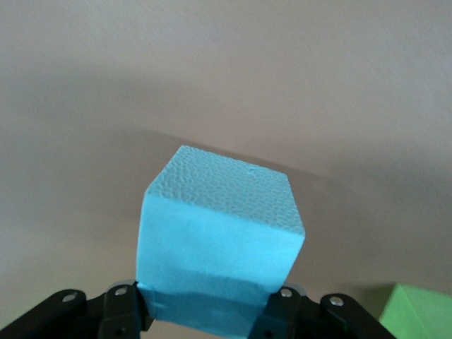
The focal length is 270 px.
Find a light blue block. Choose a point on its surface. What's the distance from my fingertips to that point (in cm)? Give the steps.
Where the fingertips would meet: at (211, 276), depth ≈ 16.4 cm
Light blue block: at (222, 234), depth ≈ 9.6 cm
Forward = object depth - fingertip depth = 9.6 - 16.4 = -6.8 cm
Right of the fingertips ≈ 0.8 cm
Down from the fingertips ≈ -4.0 cm
Straight-line distance = sqrt(forward^2 + right^2 + down^2) = sqrt((-6.8)^2 + 0.8^2 + (-4.0)^2) = 7.9 cm
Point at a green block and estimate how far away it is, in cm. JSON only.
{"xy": [417, 312], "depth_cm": 20.3}
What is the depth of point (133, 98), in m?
0.203
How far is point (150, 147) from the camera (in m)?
0.213
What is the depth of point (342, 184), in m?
0.205
